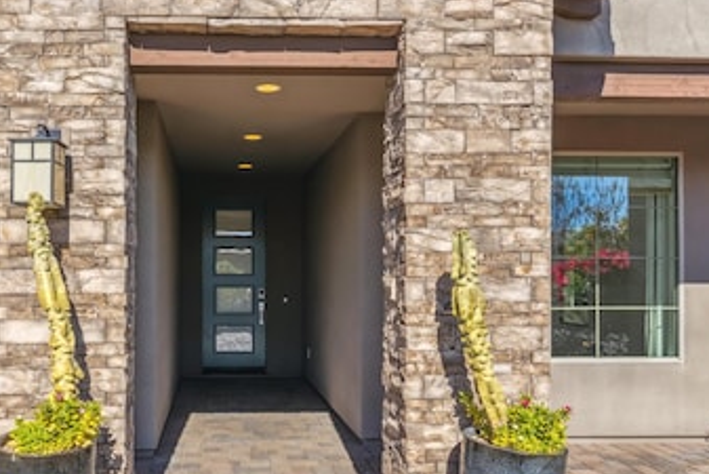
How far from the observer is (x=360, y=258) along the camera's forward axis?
6373 mm

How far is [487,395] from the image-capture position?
3636 millimetres

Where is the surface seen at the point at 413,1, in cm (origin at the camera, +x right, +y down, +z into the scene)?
(32, -143, 405)

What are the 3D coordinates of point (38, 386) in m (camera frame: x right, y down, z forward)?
(-1.86, 0.89, 3.49)

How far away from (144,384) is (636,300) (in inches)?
191

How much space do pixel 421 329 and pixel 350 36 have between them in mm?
1853

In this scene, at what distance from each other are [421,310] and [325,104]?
237 cm

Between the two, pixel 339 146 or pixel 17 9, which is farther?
pixel 339 146

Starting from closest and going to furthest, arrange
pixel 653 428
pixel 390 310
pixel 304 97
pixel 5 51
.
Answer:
pixel 5 51 < pixel 390 310 < pixel 304 97 < pixel 653 428

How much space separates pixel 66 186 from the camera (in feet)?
11.7

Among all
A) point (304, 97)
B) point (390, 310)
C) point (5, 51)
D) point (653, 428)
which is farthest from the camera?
point (653, 428)

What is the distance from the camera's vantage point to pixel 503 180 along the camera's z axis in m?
4.13

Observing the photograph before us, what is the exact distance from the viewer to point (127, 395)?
3.76 m

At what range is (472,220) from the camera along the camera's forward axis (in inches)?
161

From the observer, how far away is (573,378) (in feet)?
21.7

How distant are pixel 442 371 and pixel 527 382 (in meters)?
0.52

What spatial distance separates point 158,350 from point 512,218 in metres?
3.46

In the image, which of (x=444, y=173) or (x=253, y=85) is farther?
(x=253, y=85)

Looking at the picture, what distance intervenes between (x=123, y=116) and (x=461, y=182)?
209 cm

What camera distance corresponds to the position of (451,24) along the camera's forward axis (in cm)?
410

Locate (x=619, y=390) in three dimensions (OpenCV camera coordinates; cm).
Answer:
(247, 149, 671)

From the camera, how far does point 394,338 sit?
4149 millimetres

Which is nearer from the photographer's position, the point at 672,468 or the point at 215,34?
the point at 215,34
